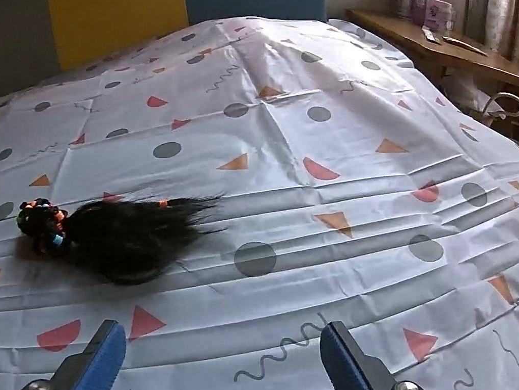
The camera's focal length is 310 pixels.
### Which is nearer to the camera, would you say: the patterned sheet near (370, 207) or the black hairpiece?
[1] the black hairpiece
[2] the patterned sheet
[1]

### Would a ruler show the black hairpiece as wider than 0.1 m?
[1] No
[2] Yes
[1]

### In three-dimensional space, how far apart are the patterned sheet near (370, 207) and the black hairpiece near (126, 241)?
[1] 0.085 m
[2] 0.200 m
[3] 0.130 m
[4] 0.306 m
[2]

